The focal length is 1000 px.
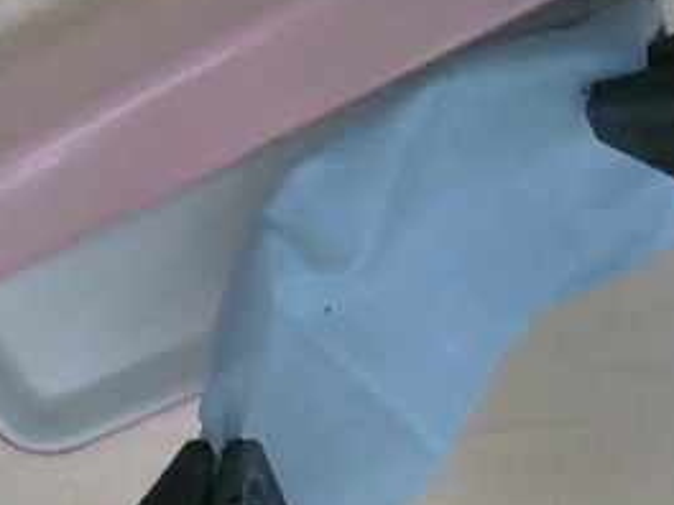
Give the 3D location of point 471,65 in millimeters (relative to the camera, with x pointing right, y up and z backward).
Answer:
(23, 32, -174)

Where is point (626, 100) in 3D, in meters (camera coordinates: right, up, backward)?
(0.047, 0.024, -0.166)

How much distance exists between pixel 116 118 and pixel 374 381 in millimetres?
88

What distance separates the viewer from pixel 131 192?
0.121 meters

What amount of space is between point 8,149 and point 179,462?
0.152ft

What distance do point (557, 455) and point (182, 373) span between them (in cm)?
9.8

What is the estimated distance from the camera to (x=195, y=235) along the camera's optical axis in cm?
21.6

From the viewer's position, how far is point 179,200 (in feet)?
0.696

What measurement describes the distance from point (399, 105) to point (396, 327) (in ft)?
0.138

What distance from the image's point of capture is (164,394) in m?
0.234

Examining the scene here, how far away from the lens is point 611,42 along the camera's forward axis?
0.172 meters

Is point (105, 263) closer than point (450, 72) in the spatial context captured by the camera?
No

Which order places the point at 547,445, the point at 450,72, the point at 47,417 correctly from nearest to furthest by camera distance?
the point at 450,72 < the point at 47,417 < the point at 547,445

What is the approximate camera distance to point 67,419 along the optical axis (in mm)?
233

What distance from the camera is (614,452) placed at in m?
0.257

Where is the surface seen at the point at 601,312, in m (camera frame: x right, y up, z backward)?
(0.062, -0.014, -0.237)

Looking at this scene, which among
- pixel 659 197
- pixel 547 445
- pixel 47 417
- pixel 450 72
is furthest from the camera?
pixel 547 445

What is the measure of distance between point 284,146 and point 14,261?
0.305 ft

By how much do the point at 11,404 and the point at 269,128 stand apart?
0.135 metres

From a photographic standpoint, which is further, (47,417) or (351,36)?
(47,417)

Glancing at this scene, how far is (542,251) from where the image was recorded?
19.9cm

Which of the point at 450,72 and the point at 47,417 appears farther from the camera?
the point at 47,417

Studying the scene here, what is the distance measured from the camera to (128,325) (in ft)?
0.736
